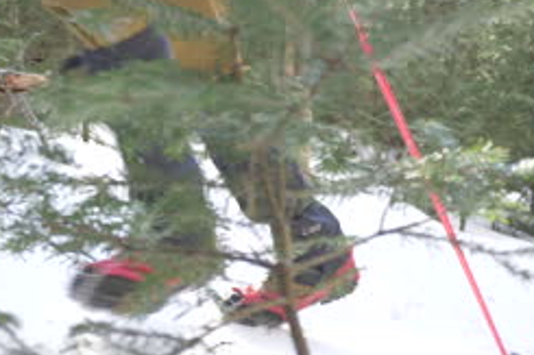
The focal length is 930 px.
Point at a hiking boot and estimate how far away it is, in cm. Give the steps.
Location: (131, 284)
Opposite edges: (70, 288), (210, 275)
Size in pixels = √((210 - 70)² + (288 - 275)²) = 141 px
True size ≈ 29.0 cm
Distance = focal length × true size / size in pixels = 930 × 29.0 / 141 = 191.3 cm
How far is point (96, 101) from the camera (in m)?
1.21
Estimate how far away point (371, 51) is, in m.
1.24
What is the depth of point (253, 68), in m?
1.36
